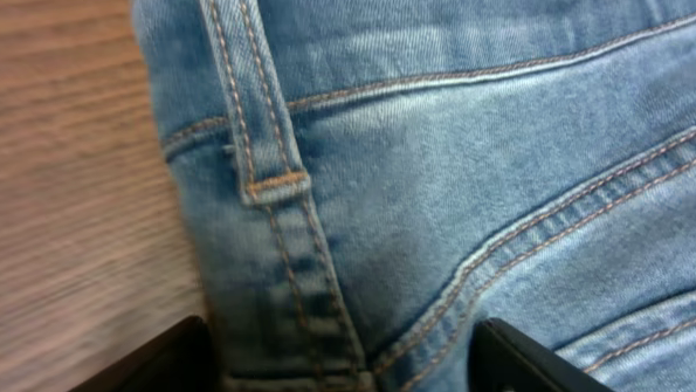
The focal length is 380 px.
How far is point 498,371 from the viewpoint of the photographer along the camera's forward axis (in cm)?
8.2

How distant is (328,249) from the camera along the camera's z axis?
10.3cm

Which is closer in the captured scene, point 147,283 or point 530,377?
point 530,377

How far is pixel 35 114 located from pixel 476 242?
13.6 cm

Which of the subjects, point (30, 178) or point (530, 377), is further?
point (30, 178)

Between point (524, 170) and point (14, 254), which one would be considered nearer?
point (14, 254)

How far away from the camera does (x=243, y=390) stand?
0.09m

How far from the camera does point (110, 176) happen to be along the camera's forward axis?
0.11 meters

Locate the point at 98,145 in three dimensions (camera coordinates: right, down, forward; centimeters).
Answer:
(-7.5, -1.5, 11.3)

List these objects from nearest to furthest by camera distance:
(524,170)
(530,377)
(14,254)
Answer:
(530,377) < (14,254) < (524,170)

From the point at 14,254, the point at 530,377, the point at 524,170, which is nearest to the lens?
the point at 530,377

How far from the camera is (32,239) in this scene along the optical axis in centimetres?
9.8

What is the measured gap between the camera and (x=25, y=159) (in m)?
0.10

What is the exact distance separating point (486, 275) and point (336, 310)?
4.6cm

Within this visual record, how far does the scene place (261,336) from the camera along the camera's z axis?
99mm

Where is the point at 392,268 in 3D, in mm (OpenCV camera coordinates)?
(12, 20, 106)

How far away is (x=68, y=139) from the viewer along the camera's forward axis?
0.11 m

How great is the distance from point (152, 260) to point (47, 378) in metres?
0.04

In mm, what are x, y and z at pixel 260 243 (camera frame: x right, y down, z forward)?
(-24, 13, 101)

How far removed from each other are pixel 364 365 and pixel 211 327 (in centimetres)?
4.3

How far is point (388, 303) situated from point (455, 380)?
0.088 feet

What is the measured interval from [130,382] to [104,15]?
0.11 m

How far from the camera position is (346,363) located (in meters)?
0.10
